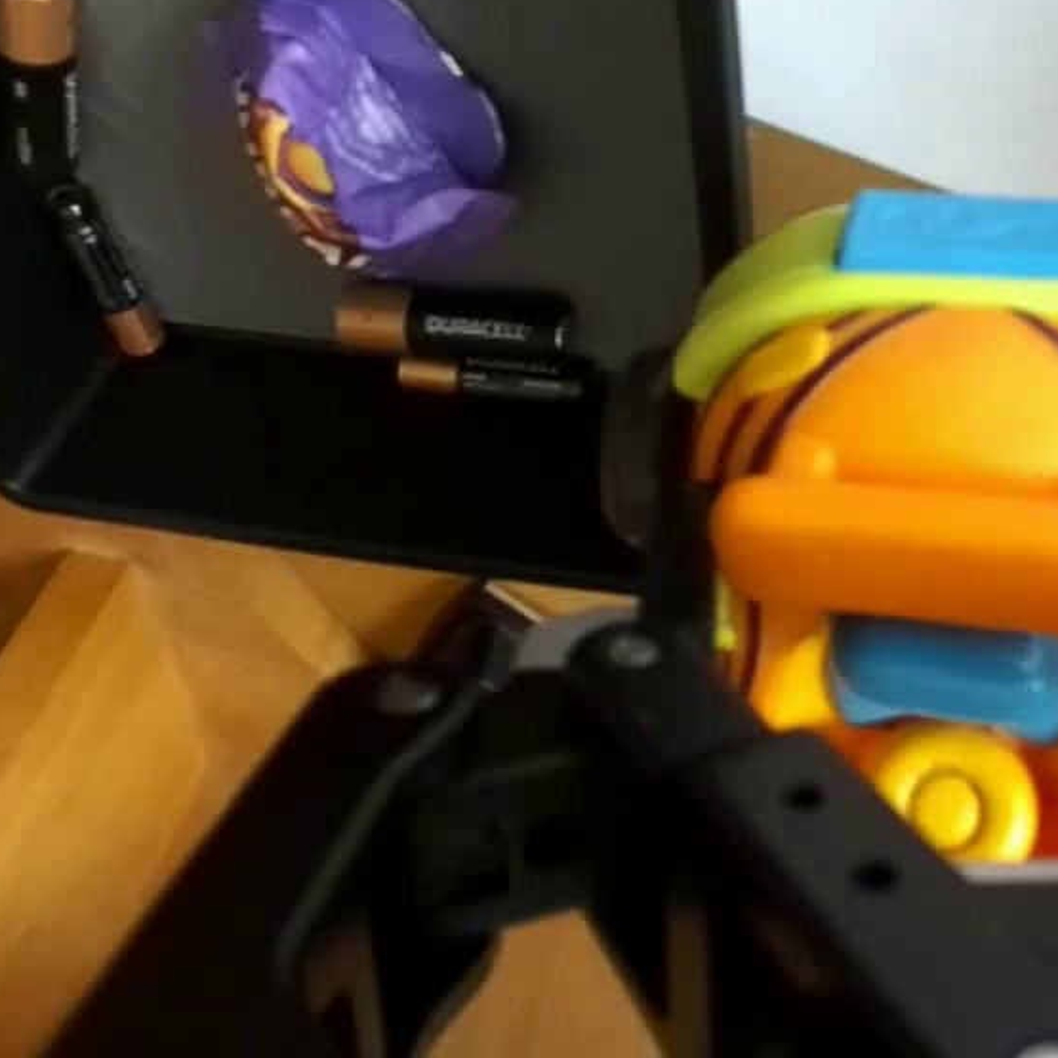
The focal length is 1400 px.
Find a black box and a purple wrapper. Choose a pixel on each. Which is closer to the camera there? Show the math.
Black box: pixel (252, 435), depth ~ 30.8 cm
Purple wrapper: pixel (370, 126), depth ~ 24.2 cm
Comparison: 24.2 < 30.8
Closer: purple wrapper
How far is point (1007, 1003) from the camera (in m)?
0.074
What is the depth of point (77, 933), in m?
0.394
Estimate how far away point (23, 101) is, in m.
0.268
